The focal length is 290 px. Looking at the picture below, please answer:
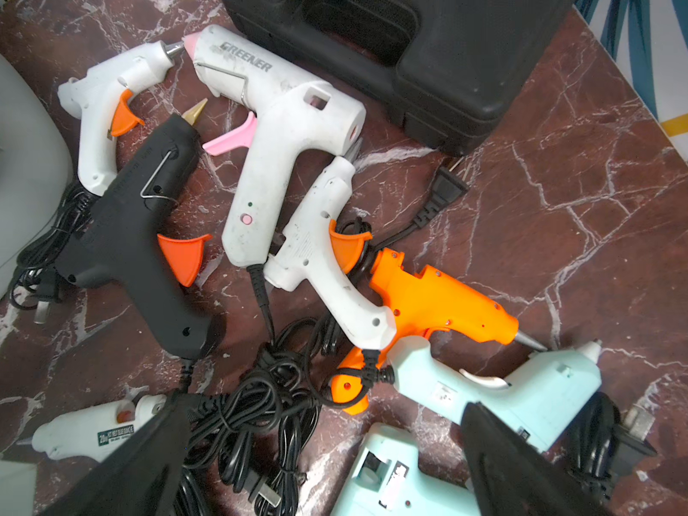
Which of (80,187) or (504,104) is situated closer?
(504,104)

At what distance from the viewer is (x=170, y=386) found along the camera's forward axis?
22.9 centimetres

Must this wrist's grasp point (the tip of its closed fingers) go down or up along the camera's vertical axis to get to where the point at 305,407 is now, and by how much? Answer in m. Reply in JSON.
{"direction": "down", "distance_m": 0.044}

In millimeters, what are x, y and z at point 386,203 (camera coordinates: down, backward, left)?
(-41, -238, -33)

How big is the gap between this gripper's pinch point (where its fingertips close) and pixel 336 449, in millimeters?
152

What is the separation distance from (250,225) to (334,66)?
12.3cm

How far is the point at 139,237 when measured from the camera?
0.210 meters

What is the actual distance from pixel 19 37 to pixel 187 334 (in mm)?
347

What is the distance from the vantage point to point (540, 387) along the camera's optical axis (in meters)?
0.197

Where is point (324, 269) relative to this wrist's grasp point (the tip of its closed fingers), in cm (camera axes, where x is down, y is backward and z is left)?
(-4.2, -9.9, 0.7)

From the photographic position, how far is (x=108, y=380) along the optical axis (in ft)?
0.757

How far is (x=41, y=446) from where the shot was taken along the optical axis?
0.674ft

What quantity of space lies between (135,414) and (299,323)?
13.8 centimetres

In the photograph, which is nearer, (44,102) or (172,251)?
(172,251)

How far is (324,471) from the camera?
22.0cm

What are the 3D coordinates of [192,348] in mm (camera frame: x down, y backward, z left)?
(59, -198, 108)

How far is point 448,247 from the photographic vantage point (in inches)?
9.19

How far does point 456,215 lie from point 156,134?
0.245 meters

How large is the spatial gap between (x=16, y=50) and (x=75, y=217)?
199 millimetres

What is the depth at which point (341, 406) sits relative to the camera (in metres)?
0.190

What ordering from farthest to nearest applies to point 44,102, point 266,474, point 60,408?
1. point 44,102
2. point 60,408
3. point 266,474

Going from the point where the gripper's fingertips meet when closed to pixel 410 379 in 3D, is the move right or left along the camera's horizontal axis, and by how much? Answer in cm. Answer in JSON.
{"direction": "right", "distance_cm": 4.7}

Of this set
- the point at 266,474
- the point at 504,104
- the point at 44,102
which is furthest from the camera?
the point at 44,102

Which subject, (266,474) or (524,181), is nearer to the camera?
(266,474)

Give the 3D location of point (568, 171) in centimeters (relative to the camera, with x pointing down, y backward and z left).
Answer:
(-6.2, -23.6, -17.0)

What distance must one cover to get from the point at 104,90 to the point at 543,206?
1.217 feet

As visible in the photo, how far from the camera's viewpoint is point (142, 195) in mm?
209
